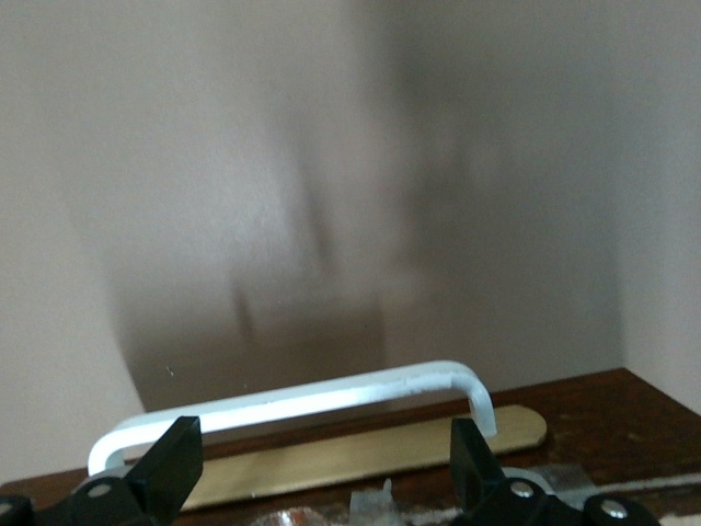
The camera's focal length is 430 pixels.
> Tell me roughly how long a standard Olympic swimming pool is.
A standard Olympic swimming pool is 50 metres long.
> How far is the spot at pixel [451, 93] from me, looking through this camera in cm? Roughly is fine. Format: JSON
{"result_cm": 26}
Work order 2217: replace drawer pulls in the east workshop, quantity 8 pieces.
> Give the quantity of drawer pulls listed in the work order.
The work order lists 8 pieces.
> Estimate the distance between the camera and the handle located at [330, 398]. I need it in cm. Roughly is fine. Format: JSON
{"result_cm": 17}
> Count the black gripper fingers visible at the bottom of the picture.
There are two black gripper fingers.
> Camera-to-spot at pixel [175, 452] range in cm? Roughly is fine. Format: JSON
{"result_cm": 13}
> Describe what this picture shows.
A black two-fingered gripper is near a pale, bar-shaped metal handle and a flat tan strip with a rounded end on a dark brown wooden surface, with a plain greyish wall behind.
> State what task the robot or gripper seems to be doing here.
The gripper seems to be reaching toward a handle, perhaps to grasp or pull it.
